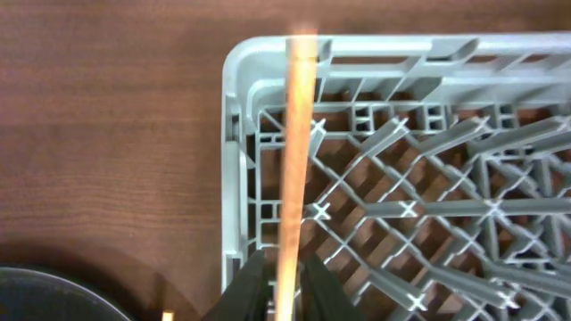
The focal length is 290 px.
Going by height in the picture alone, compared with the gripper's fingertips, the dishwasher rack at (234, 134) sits higher.
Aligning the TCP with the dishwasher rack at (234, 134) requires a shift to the left.
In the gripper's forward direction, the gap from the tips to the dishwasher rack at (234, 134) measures 4.1 in.
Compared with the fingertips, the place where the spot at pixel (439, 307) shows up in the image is lower.
